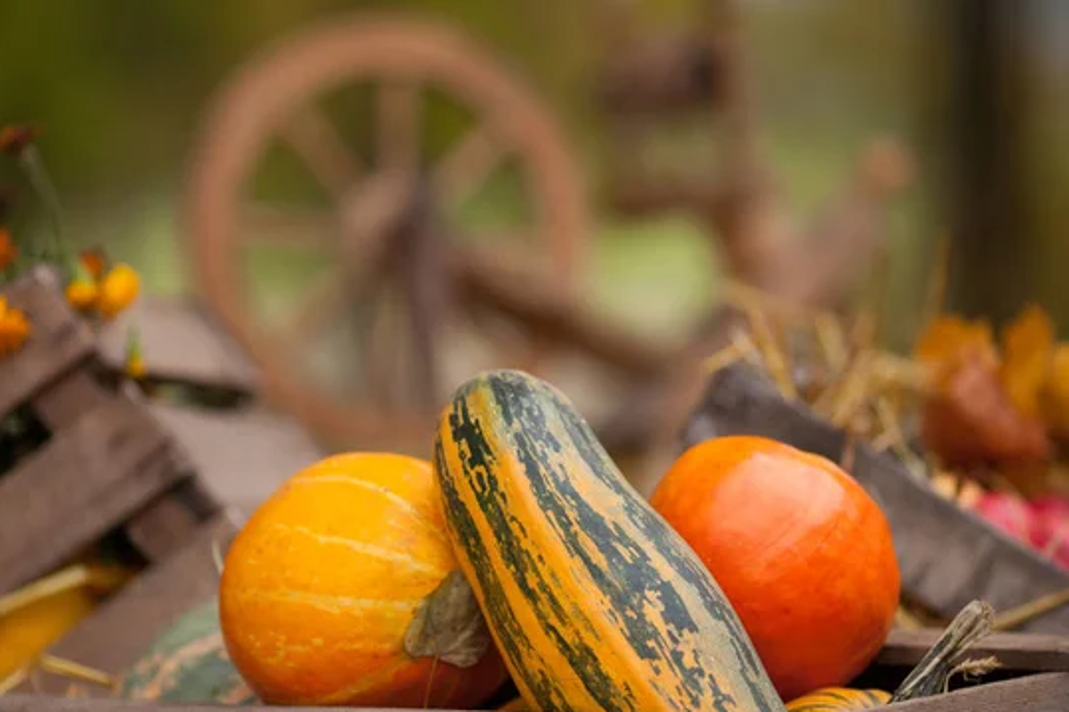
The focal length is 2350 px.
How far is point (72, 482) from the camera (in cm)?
181.9
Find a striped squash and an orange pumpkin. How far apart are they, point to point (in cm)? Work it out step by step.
Striped squash: pixel (586, 570), depth ≈ 142.7 cm
Orange pumpkin: pixel (346, 590), depth ≈ 149.0 cm
Gap across the image ≈ 15.0 cm
Depth gap = 149.0 − 142.7 = 6.3 cm
Straight-line distance = √(gap across the image² + depth gap²) = √(15.0² + 6.3²) = 16.3 cm
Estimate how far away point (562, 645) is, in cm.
141.2
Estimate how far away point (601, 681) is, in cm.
139.8
